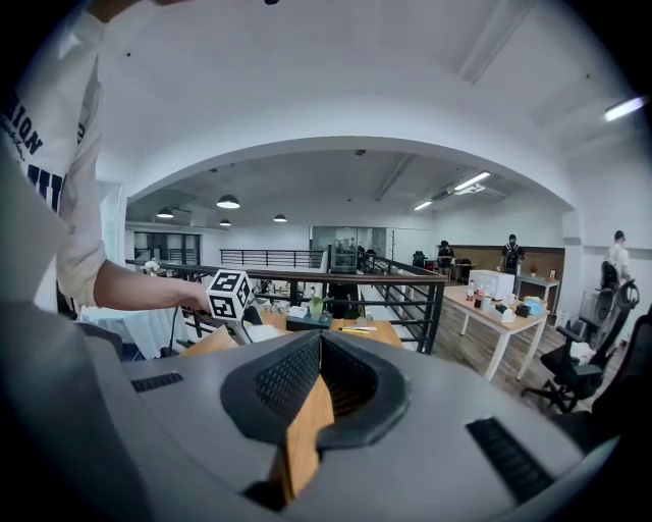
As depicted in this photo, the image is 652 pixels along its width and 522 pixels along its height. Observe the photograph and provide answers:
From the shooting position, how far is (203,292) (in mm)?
287

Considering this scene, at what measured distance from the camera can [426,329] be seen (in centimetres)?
125.5

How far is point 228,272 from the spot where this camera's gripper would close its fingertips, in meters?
0.281

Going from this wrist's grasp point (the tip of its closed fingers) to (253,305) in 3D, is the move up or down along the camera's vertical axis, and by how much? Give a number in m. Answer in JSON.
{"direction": "down", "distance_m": 0.075}

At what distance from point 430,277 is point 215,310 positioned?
1.416m

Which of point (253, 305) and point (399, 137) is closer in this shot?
point (253, 305)

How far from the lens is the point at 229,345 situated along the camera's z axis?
618mm

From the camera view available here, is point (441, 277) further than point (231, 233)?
No

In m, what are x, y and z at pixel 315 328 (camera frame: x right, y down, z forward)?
(-0.045, 0.376, 0.776)

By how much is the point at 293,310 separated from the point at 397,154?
3.717m

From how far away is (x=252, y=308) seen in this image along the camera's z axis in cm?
38.3

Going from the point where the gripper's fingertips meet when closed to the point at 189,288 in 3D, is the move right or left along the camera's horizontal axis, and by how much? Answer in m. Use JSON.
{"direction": "left", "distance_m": 0.302}

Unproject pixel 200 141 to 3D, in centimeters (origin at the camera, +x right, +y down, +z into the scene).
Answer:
(-146.2, -138.5, 126.3)

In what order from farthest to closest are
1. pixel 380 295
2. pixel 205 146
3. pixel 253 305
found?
pixel 380 295, pixel 205 146, pixel 253 305

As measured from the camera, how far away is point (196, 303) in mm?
287

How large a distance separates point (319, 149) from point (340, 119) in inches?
13.43

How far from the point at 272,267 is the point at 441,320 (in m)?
5.318

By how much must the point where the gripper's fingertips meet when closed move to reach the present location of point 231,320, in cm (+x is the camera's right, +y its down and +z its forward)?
(-18.5, 7.8, 17.5)

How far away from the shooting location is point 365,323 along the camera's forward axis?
34.14 inches

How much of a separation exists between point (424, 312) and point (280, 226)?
4.953m

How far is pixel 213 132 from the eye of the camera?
1.237 metres

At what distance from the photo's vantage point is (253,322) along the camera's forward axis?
394 millimetres

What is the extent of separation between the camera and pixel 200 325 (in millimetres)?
1532

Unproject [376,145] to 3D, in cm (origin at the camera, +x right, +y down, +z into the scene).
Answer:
(48.7, -104.4, 120.2)

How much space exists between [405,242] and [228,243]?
6.533 metres

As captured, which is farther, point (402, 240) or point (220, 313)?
point (402, 240)

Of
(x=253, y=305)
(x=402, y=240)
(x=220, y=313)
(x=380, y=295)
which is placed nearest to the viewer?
(x=220, y=313)
